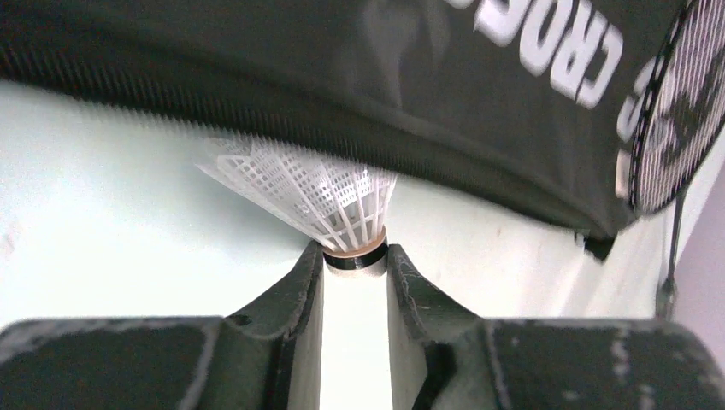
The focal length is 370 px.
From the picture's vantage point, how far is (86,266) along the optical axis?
10.4cm

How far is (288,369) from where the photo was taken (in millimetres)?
57

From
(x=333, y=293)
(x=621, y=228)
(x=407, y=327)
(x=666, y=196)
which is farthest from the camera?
(x=666, y=196)

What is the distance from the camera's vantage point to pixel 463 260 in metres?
0.222

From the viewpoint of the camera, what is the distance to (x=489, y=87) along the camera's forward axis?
15.9 cm

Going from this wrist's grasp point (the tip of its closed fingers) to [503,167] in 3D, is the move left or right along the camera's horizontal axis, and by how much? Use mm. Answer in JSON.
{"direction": "right", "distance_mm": 71}

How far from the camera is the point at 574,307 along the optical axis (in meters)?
0.371

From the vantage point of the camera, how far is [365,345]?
19.1cm

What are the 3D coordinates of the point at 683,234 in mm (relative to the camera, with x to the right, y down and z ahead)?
(520, 47, 594)

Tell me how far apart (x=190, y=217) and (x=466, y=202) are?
143mm

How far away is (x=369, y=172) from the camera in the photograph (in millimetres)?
118

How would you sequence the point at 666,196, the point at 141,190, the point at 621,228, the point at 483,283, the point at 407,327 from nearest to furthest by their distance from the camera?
the point at 407,327 → the point at 141,190 → the point at 483,283 → the point at 621,228 → the point at 666,196

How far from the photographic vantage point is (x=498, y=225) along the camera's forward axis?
0.233 metres

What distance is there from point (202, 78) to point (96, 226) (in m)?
0.052

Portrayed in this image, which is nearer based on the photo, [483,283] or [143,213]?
[143,213]

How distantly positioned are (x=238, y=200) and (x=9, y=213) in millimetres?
57

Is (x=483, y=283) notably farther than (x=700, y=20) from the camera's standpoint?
No

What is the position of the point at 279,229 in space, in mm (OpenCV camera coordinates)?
(-31, 9, 134)

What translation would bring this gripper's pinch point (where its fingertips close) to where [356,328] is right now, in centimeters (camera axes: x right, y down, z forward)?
(-0.2, 4.3, 3.3)

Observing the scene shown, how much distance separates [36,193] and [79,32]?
4.3 centimetres

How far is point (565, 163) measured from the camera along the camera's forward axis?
0.773 ft

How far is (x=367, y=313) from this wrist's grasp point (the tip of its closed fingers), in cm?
5.0

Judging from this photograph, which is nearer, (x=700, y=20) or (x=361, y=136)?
(x=361, y=136)

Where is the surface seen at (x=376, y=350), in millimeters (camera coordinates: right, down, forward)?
(6, 78, 197)

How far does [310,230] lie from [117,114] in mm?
62

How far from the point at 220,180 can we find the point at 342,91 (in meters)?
0.044

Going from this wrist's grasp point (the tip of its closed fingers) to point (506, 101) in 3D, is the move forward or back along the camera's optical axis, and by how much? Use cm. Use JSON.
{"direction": "forward", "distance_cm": 2.4}
